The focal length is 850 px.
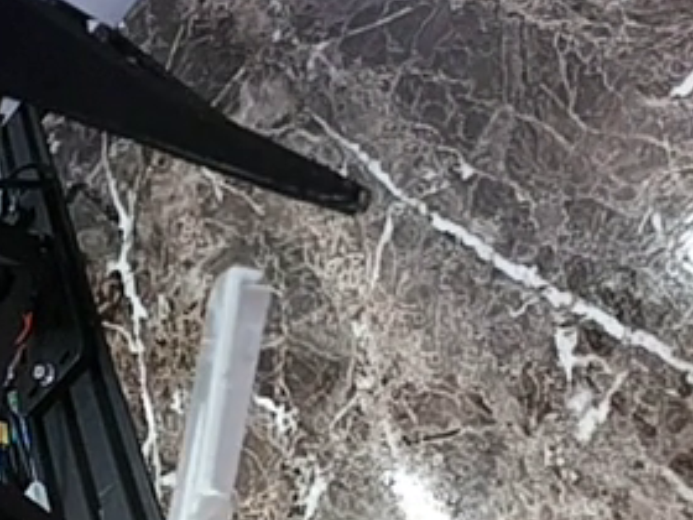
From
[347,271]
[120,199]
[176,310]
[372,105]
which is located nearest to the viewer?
[347,271]

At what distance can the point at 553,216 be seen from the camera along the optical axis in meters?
0.330

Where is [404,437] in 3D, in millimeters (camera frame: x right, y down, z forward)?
(24, 70, 336)

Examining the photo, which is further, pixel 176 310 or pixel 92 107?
pixel 176 310

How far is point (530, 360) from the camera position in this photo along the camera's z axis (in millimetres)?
315

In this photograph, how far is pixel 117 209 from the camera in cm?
53.2

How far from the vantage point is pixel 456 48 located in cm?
39.4

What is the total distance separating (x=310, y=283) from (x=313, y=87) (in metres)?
0.115

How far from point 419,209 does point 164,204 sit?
0.189 metres

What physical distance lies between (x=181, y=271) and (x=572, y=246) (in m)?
0.230

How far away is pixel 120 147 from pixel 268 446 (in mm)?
269

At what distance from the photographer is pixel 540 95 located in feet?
1.160

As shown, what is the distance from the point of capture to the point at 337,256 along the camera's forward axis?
1.297 feet

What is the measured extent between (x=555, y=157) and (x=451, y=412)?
0.357 ft

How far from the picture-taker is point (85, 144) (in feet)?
1.941

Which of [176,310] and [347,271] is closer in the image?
[347,271]

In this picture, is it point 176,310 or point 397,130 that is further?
point 176,310

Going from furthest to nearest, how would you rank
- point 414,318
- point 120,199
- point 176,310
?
point 120,199 > point 176,310 > point 414,318

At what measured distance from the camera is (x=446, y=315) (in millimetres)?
346

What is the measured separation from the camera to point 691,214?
29.1 cm

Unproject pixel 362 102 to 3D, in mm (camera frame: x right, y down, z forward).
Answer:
(9, -78, 423)

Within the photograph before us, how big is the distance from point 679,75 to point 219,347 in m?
0.283

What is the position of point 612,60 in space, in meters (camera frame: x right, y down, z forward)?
(0.112, -0.079, 0.336)
